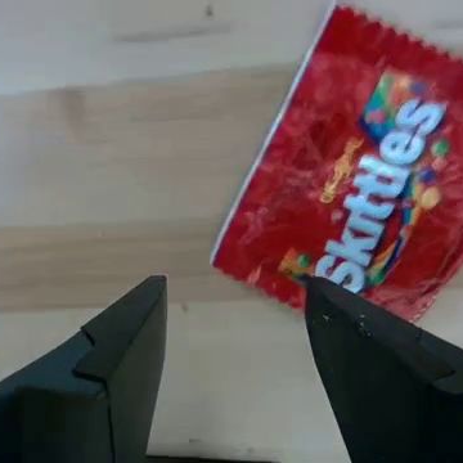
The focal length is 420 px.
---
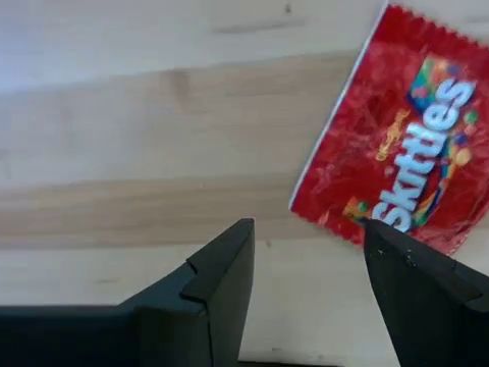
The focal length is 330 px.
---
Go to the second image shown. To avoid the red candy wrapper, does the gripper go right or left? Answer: Left
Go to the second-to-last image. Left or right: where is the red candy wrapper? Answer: Right
